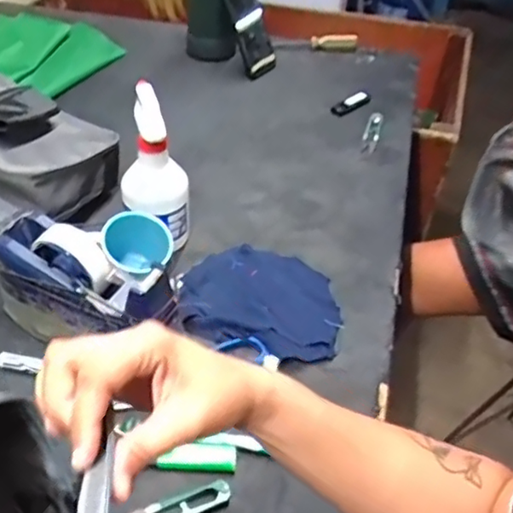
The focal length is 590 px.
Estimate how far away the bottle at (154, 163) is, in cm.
67.6
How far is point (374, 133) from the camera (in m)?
0.919
